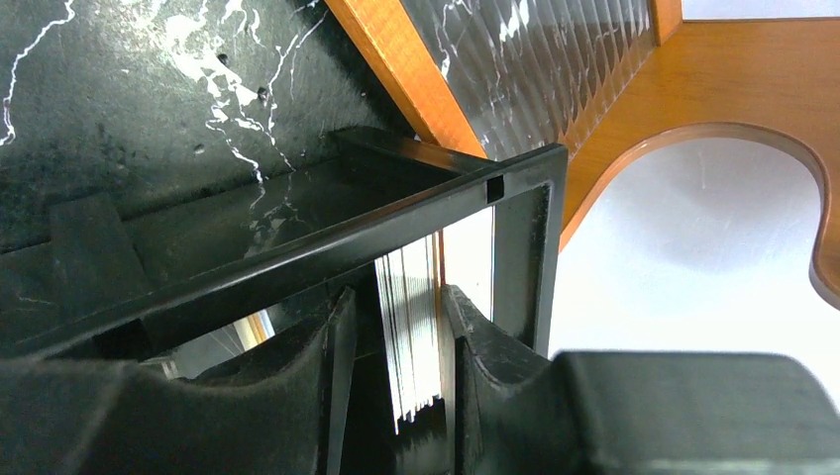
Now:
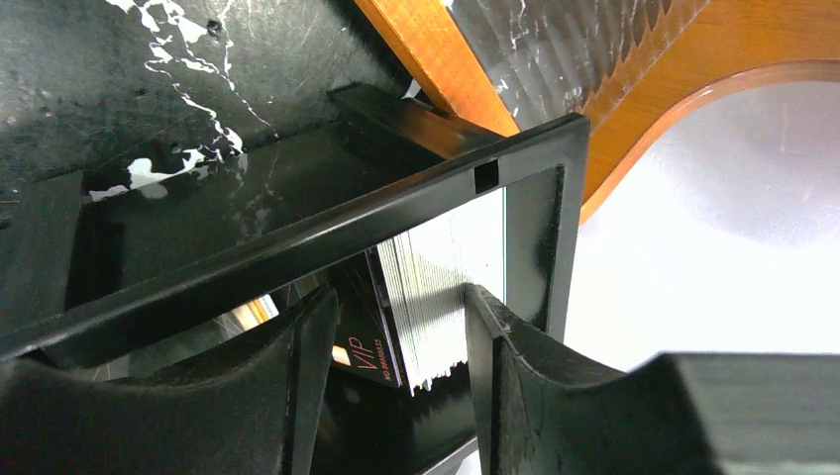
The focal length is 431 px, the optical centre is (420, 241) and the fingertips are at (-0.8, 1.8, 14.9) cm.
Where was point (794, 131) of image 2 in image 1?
[710, 174]
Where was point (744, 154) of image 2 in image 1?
[674, 194]
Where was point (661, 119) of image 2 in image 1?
[609, 167]
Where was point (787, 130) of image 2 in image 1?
[704, 173]
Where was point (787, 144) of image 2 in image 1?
[706, 184]
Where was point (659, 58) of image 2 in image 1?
[600, 121]
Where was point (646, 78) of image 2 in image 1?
[592, 136]
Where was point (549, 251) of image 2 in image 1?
[536, 264]
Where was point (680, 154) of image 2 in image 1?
[625, 197]
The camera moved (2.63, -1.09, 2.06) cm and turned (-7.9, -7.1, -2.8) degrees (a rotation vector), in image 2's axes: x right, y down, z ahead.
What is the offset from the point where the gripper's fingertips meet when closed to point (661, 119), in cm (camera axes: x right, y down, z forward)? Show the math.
Match in image 1: (609, 167)
Lens distortion: small
With the camera's turn undone = (609, 167) rotated by (7.9, 7.1, 2.8) degrees = (690, 108)
Shift in x = 690 − 661 = 29 px
Pixels from centre = 690 − 420 = 270 px
Depth = (focal length × move right − pixels from centre × move ahead) ÷ shift = (431 × 2.63 − 270 × 2.06) ÷ 29 = (1133.53 − 556.2) ÷ 29 = 577.33 ÷ 29 = 19.9 cm
Right of the camera ≈ 11.3 cm
Down from the camera ≈ -5.7 cm
Offset = (right, down, depth) − fingertips = (11.3, -5.7, 19.9) − (-0.8, 1.8, 14.9) = (12.1, -7.5, 5.0) cm
Is that point where the fingertips would close? no
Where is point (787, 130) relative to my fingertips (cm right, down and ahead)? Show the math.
Match in image 1: (704, 173)
Lens distortion: small, but the shift is too small to rely on once the turn is undone
Depth ≈ 22.0 cm
Right of the camera ≈ 19.0 cm
Down from the camera ≈ -5.8 cm
Offset = (right, down, depth) − fingertips = (19.0, -5.8, 22.0) − (-0.8, 1.8, 14.9) = (19.8, -7.6, 7.1) cm
Is that point where the fingertips would close? no
